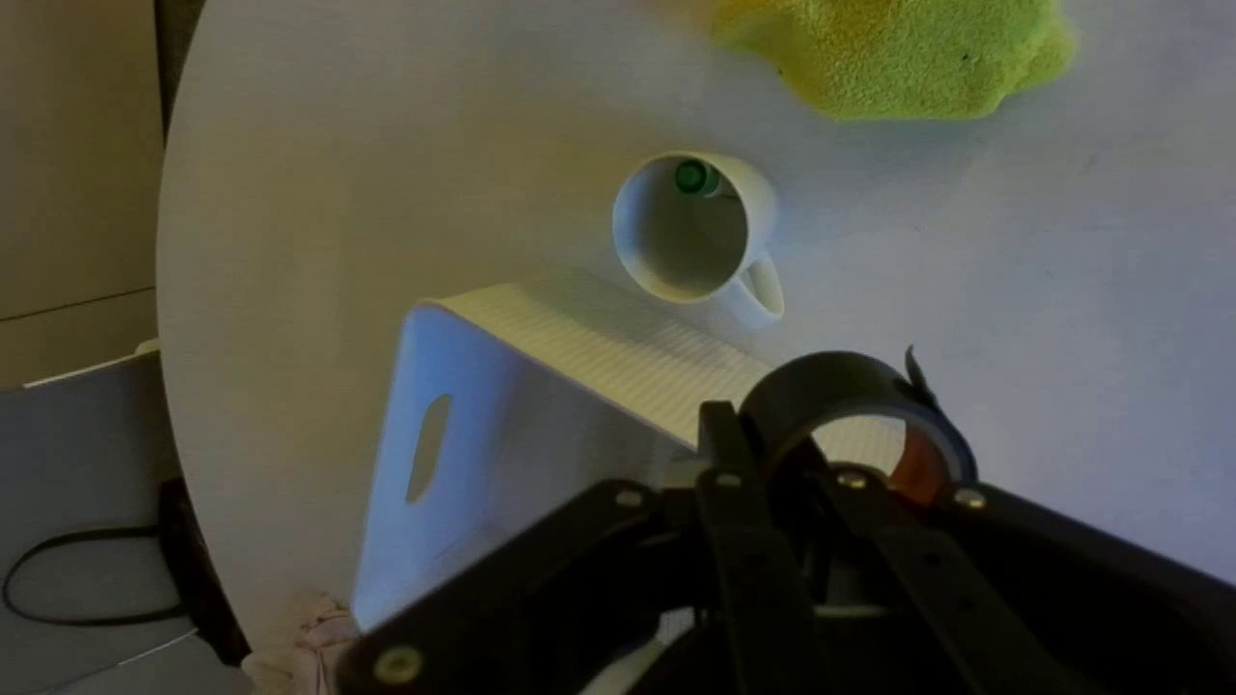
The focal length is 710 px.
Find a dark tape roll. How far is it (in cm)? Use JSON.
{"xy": [826, 387], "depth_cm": 15.1}
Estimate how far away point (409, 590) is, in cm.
57.2
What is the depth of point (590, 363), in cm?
40.2
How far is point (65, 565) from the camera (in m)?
1.008
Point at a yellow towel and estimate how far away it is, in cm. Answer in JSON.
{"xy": [882, 59], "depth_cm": 35.4}
